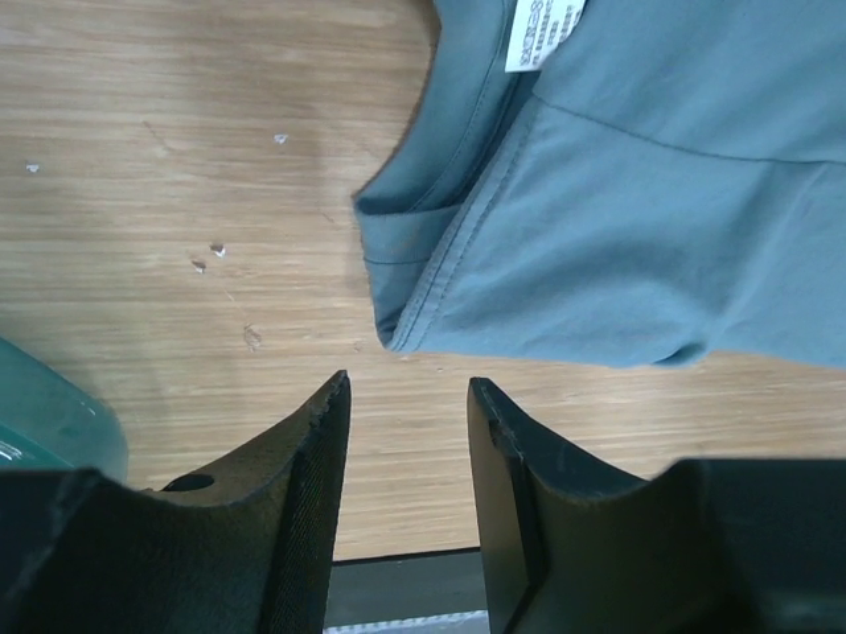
Prompt: To line up with the white label at (x=545, y=23), should the gripper sidestep left or right?
Response: right

Prompt: Hey, in this wrist-cam shot, is the white label at (x=545, y=23) down or up from the t-shirt at (x=629, y=204)?
Response: up

Prompt: Alignment check: must the t-shirt at (x=629, y=204) move left or right in the picture to be in line with the fixed gripper?
Response: left

